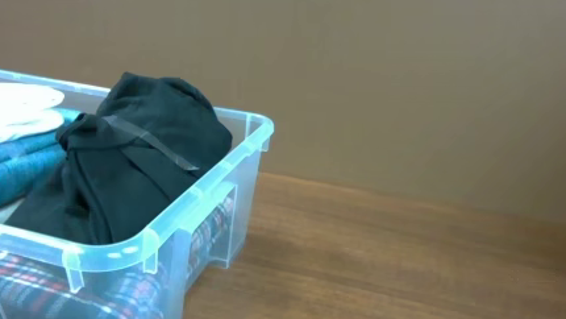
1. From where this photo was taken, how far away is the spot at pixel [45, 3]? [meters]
0.63 m
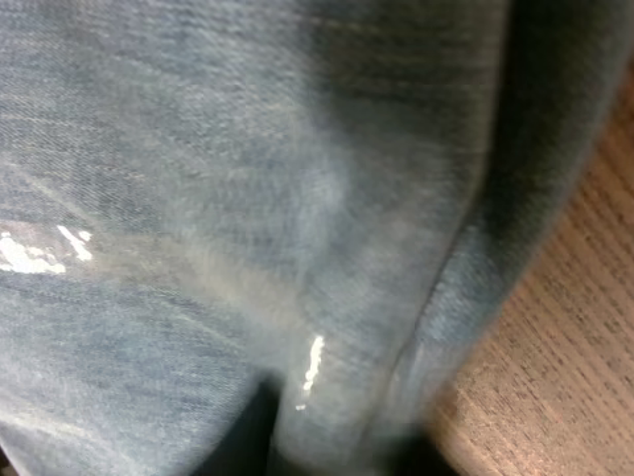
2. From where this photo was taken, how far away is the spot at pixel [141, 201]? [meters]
0.12 m
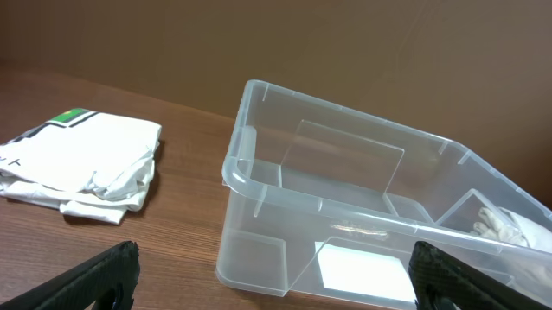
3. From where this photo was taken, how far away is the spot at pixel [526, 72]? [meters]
0.58 m
